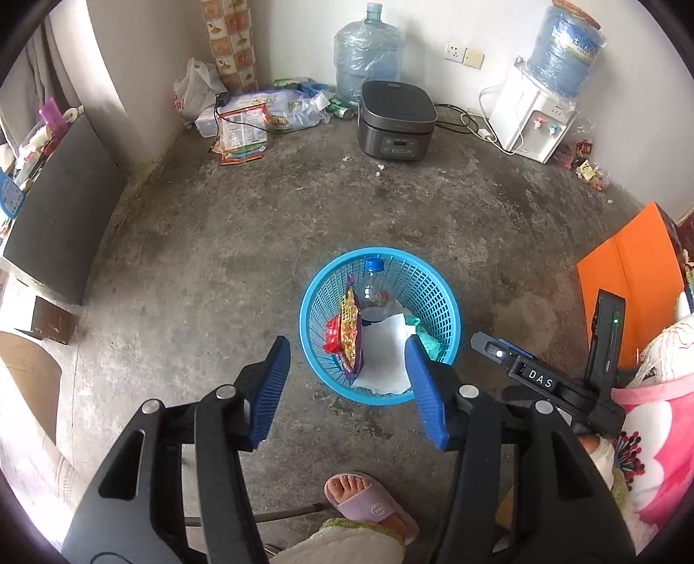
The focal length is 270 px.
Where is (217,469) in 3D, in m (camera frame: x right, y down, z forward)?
(-0.032, 0.047, 0.047)

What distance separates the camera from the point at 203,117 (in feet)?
2.586

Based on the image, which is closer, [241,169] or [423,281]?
[423,281]

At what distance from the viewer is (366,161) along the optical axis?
82.6 cm

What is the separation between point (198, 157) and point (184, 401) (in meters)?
0.837

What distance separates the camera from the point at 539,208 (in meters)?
0.810

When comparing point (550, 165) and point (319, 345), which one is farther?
point (550, 165)

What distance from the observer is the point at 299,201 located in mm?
743

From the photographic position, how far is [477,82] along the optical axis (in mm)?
881

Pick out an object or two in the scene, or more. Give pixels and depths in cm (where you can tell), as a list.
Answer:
- blue mesh basket (309, 304)
- white paper (386, 349)
- dark rice cooker (397, 126): 66.5 cm
- white dispenser (533, 117): 74.0 cm
- water jug (366, 57)
- blue-capped bottle (373, 271): 44.2 cm

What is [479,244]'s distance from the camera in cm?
71.9

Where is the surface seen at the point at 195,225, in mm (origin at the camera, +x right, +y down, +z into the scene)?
(-461, -153, 699)

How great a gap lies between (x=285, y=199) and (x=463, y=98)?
3.272 ft

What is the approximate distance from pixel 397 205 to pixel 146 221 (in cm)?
83.1

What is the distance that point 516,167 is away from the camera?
0.896 meters

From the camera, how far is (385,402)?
34.7cm

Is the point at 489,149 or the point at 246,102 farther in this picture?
the point at 489,149

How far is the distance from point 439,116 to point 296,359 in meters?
1.127
